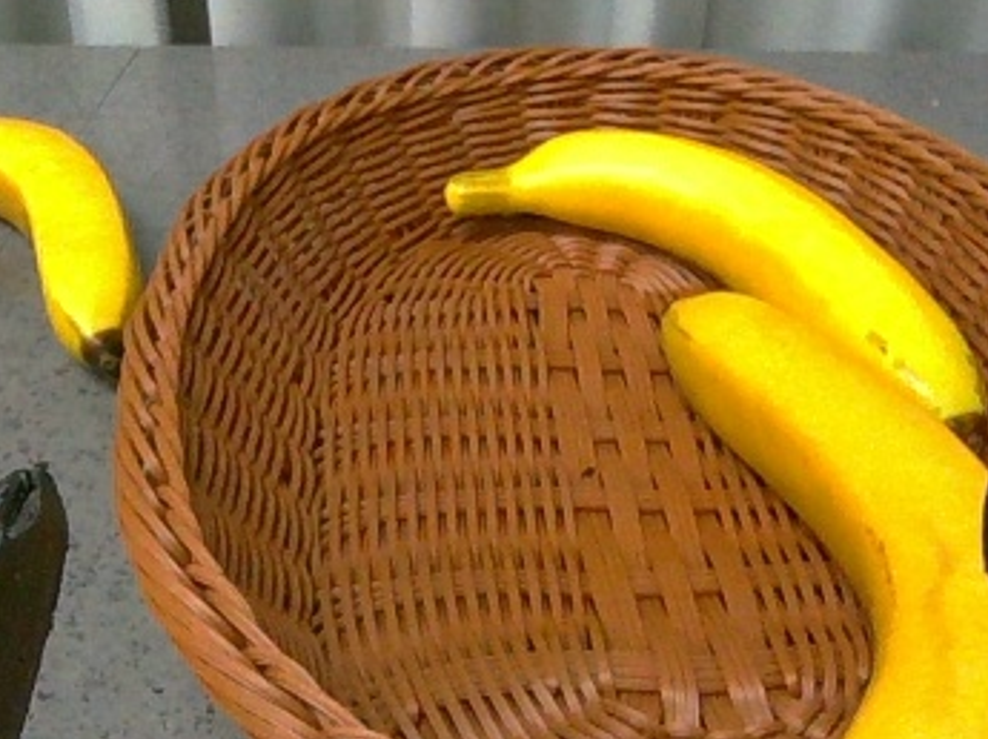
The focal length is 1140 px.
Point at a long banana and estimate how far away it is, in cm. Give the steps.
Position in the image: (740, 236)
Edges: (531, 155), (966, 341)
Apparent size = sqrt((966 - 531)^2 + (341 - 155)^2) = 473 px
Actual size: about 15.8 cm
Depth = focal length * actual size / apparent size = 1140 * 15.8 / 473 = 38.1 cm
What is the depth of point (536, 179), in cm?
40.8
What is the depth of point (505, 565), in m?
0.289
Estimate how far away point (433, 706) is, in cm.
25.3
